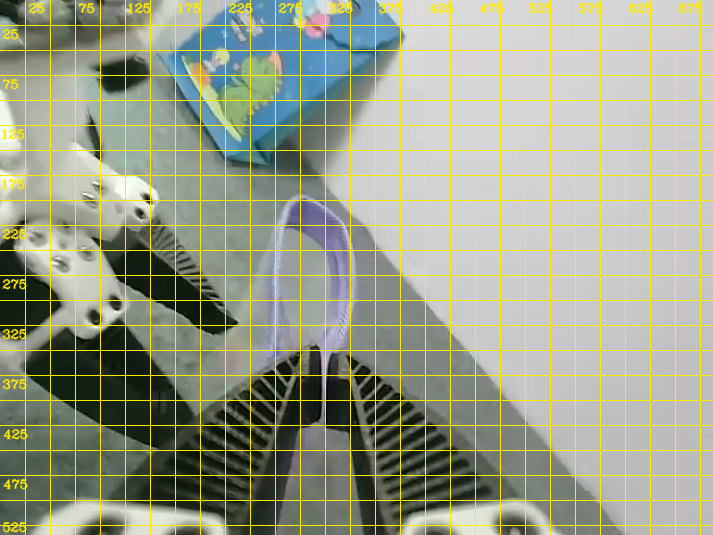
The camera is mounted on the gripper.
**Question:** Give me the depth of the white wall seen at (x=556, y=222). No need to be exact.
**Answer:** Roughly 54 cm.

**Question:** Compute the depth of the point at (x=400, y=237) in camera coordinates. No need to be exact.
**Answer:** Roughly 67 cm.

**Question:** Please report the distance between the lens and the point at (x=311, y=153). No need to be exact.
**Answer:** Roughly 74 cm.

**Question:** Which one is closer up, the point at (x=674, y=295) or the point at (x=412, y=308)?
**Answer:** The point at (x=674, y=295).

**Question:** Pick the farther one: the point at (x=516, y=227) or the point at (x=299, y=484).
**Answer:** The point at (x=516, y=227).

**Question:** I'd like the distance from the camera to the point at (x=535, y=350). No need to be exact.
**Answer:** Roughly 57 cm.

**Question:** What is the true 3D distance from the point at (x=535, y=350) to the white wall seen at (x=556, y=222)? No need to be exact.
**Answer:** Roughly 15 cm.

